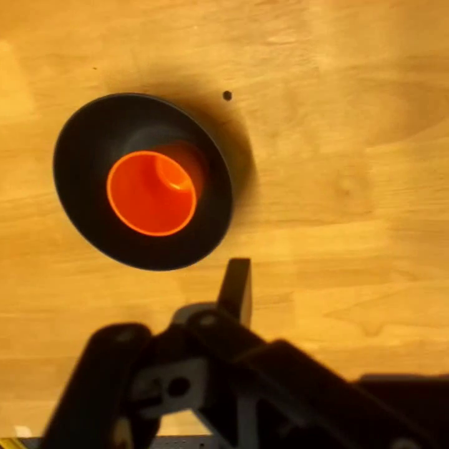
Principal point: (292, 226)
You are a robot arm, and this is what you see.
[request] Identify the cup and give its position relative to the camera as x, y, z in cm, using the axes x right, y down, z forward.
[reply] (-14.5, -2.5, 44.9)
